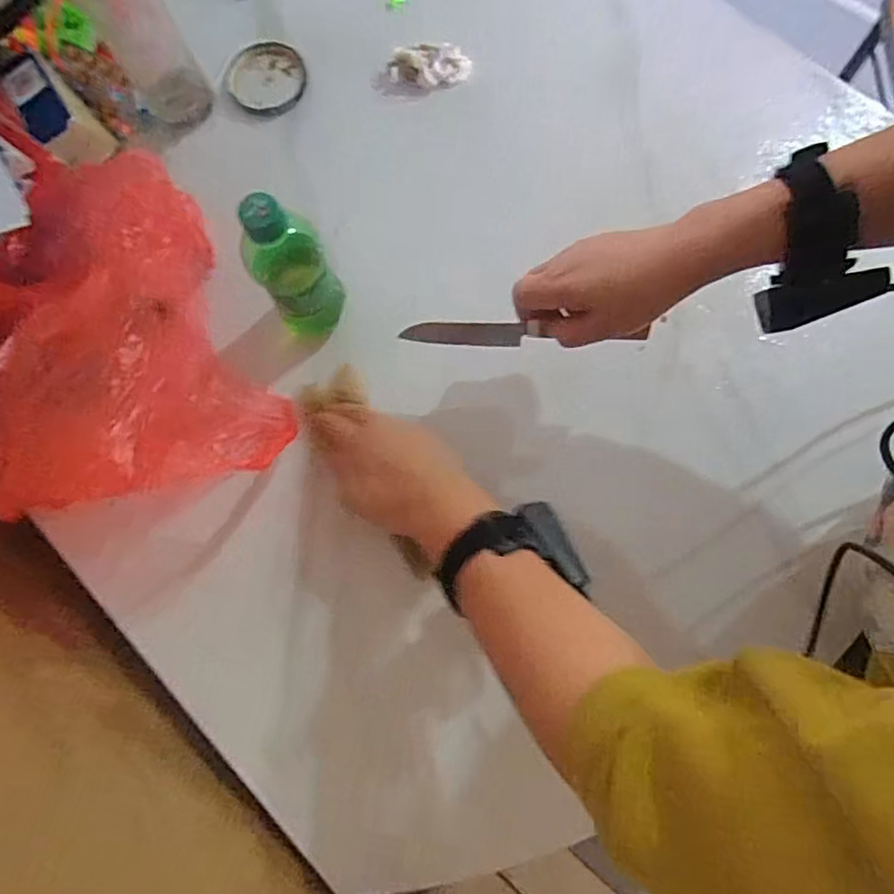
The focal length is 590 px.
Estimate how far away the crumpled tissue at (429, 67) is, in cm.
60.4
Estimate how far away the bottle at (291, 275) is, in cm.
48.0
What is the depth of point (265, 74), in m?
0.617
